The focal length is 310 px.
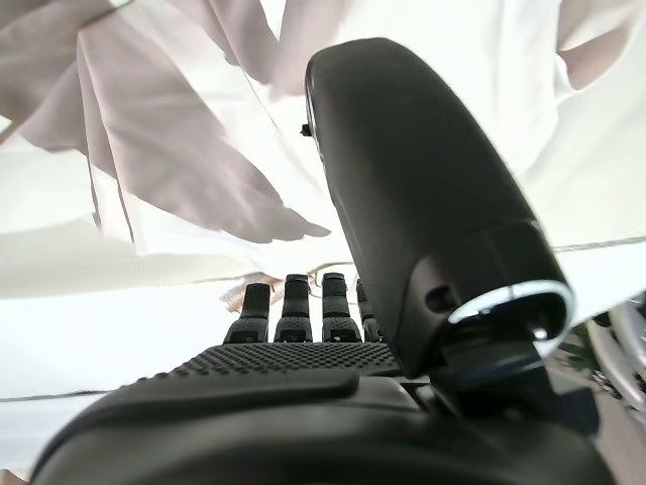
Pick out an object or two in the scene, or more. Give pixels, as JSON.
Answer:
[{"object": "pale folds", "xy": [181, 151]}]

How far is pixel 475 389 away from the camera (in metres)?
0.052
